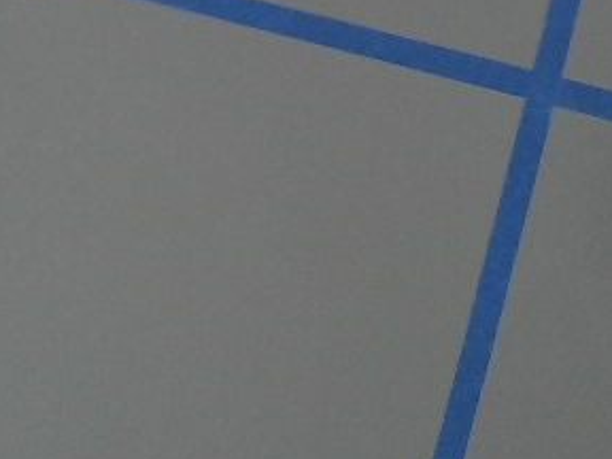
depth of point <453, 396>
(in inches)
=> 13.6in.
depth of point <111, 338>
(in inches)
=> 13.3in.
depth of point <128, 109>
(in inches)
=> 13.1in.
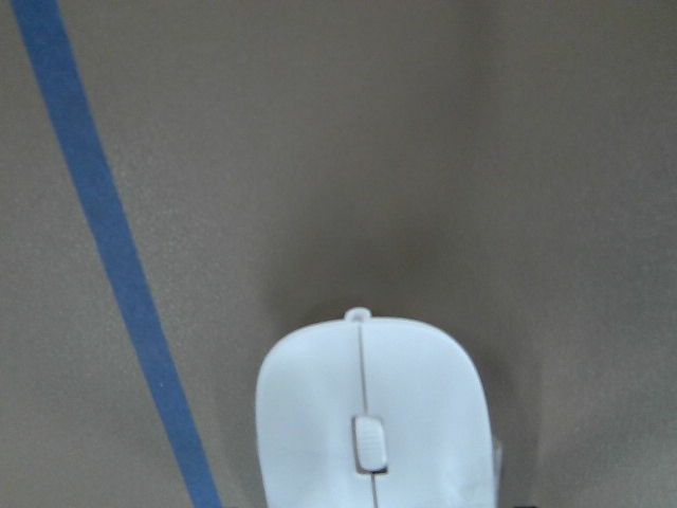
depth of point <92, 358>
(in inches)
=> 5.7in.
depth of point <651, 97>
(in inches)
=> 3.9in.
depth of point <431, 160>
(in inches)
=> 4.3in.
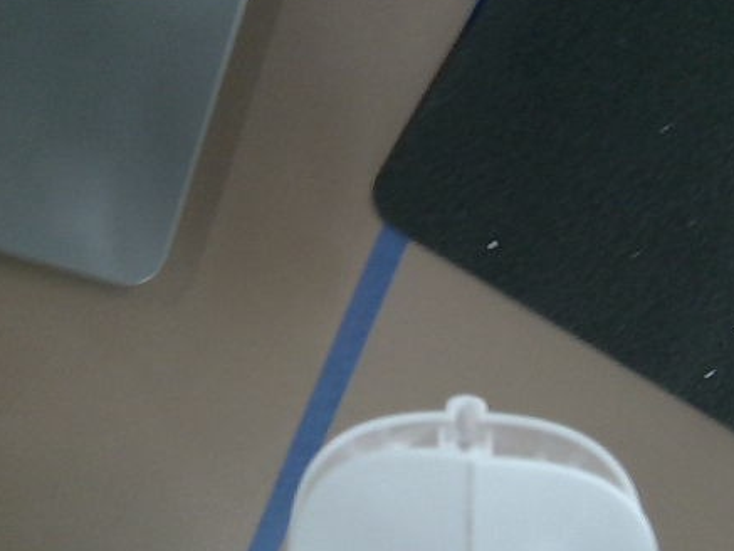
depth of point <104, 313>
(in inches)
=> 9.2in.
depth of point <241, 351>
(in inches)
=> 9.7in.
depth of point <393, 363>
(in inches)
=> 10.1in.
